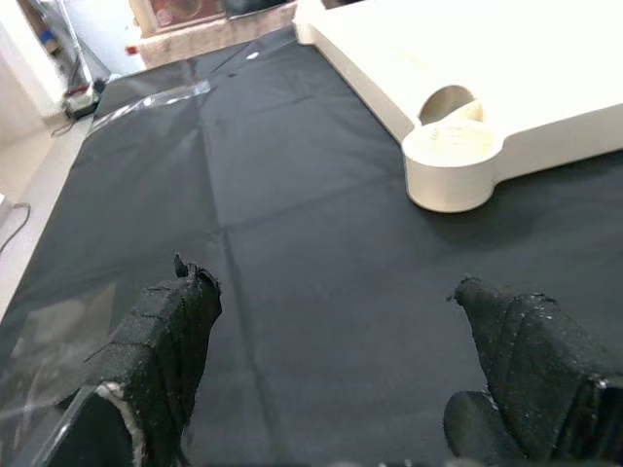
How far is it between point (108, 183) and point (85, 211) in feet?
0.15

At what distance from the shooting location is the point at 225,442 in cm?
16.7

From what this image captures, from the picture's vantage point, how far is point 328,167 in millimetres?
330

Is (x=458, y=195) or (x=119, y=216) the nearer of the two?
(x=458, y=195)

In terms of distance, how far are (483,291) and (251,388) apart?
0.420ft

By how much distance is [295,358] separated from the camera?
0.19 meters

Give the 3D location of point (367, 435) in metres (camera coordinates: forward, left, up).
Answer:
(0.158, -0.021, -0.081)

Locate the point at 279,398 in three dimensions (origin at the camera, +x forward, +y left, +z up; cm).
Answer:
(17.8, 1.6, -7.4)

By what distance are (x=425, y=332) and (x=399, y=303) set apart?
0.87 inches

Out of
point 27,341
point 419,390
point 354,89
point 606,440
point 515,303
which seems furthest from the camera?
point 354,89

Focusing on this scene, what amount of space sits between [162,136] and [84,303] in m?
0.25

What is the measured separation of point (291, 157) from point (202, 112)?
7.73 inches

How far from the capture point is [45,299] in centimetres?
26.5

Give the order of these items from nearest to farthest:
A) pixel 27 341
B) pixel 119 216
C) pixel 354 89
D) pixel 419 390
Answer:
pixel 419 390 → pixel 27 341 → pixel 119 216 → pixel 354 89

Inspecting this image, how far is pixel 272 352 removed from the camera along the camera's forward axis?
0.20 m

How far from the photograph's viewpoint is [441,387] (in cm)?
16.7

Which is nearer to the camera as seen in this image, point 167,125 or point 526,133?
point 526,133

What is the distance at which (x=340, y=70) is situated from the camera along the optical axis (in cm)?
49.8

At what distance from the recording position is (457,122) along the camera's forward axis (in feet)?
0.90

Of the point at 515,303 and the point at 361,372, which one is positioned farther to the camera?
the point at 361,372

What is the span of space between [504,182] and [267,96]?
32.3 centimetres

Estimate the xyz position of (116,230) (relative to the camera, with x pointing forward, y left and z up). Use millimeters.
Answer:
(316, 159, 2)

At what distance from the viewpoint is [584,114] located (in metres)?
0.25
